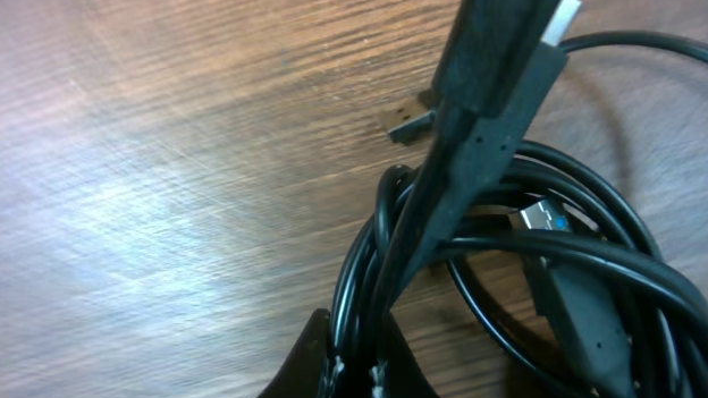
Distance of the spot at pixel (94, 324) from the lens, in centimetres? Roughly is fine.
11 cm.

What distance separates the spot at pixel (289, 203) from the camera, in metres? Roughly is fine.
0.11 m.

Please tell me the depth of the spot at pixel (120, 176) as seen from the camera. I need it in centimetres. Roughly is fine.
11 cm.

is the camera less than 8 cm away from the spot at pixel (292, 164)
No.

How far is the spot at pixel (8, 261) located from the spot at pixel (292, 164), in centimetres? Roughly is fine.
9 cm.

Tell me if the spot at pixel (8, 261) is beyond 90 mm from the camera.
Yes.

